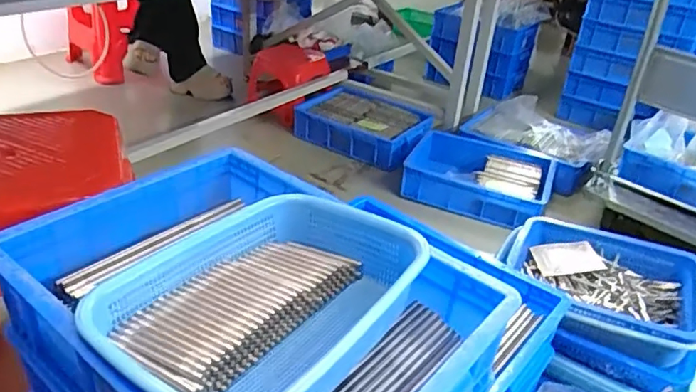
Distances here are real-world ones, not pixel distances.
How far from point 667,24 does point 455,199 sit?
101.6cm

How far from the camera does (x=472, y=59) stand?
1922mm

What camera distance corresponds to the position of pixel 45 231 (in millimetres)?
543

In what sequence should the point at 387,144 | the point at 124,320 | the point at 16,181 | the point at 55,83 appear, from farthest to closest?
the point at 55,83, the point at 387,144, the point at 16,181, the point at 124,320

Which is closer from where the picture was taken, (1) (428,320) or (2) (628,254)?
(1) (428,320)

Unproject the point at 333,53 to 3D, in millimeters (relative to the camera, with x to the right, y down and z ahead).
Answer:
(-57, -557, 2192)

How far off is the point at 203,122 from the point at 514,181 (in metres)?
0.892

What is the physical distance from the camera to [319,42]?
2185mm

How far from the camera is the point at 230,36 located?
2616 millimetres

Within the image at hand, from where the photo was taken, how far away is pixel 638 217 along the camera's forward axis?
4.643 feet

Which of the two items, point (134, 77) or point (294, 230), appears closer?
point (294, 230)

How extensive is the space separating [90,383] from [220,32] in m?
2.374

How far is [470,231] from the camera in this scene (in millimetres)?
1585

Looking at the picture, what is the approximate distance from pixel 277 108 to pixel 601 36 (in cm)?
120.7

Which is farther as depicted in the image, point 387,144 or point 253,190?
point 387,144

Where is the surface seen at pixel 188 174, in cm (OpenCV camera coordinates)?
(-18.4, -2.5, 65.1)

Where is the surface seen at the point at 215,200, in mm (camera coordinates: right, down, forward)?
(-161, 6, 689)

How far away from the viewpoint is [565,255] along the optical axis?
1.027m

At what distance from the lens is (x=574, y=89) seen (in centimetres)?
215.1

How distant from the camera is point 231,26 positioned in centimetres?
258.3

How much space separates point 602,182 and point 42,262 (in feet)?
4.306

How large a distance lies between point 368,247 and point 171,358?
230 millimetres

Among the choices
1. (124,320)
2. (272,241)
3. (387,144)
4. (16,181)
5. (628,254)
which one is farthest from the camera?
(387,144)
